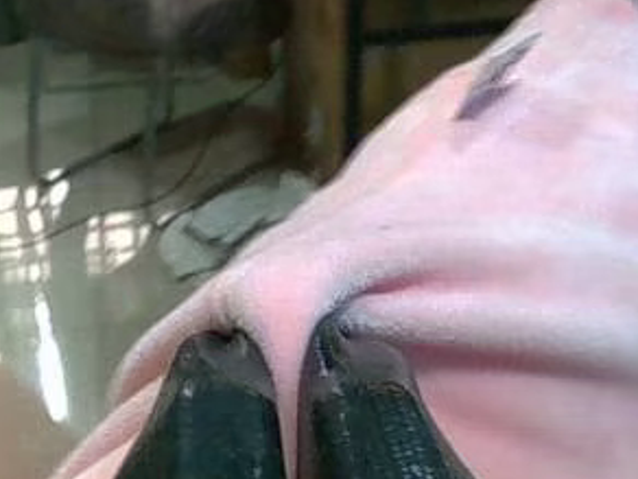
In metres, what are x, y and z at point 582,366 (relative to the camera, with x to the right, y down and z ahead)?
(0.035, 0.017, 0.127)

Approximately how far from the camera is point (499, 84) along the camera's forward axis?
0.731ft

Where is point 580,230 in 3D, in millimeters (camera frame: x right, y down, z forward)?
(41, -1, 151)

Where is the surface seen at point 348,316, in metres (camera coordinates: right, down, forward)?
(0.003, 0.009, 0.108)

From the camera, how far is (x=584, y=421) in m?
0.126

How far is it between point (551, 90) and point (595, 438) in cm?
10.8

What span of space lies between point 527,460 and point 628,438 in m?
0.020

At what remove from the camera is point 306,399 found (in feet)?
0.268

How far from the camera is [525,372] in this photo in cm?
12.1

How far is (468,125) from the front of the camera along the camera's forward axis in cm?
19.6

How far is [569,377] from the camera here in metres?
0.125

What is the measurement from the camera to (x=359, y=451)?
0.071 meters

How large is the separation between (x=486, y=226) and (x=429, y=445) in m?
0.068

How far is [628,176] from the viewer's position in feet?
0.593

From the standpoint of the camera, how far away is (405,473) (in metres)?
0.069

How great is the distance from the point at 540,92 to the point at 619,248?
0.070 meters
